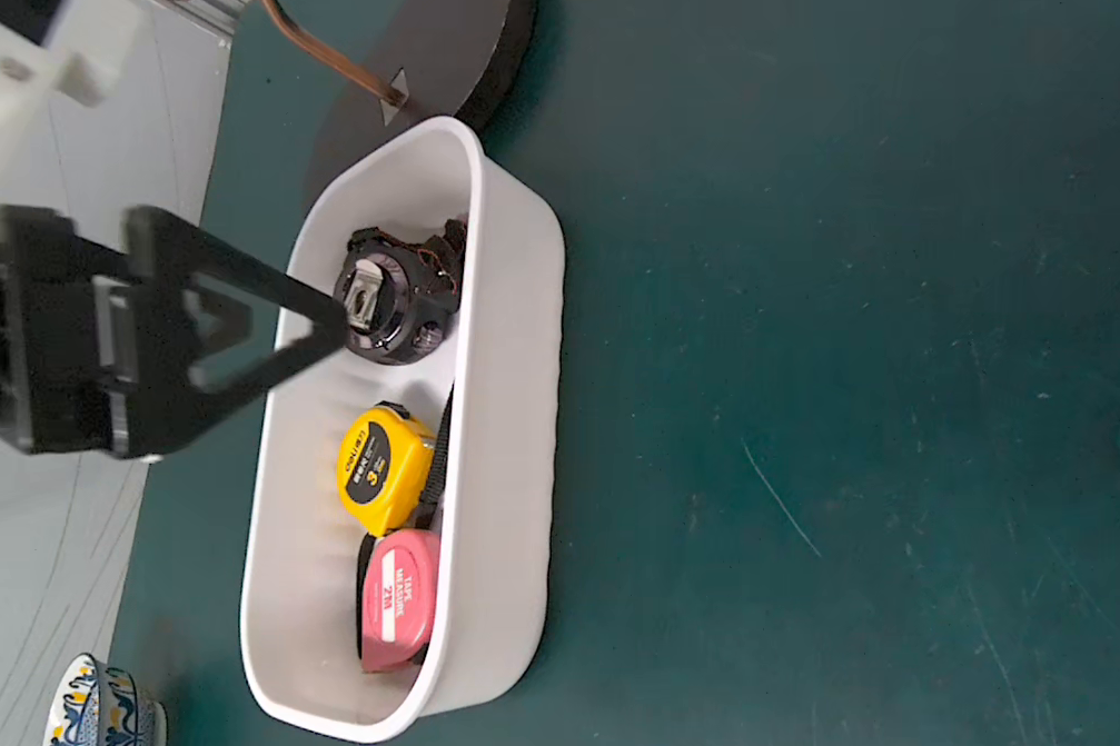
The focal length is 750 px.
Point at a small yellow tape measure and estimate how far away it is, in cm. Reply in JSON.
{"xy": [389, 448], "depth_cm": 37.9}
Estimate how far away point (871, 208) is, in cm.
25.8
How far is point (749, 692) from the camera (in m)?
0.252
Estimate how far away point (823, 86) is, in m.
0.281
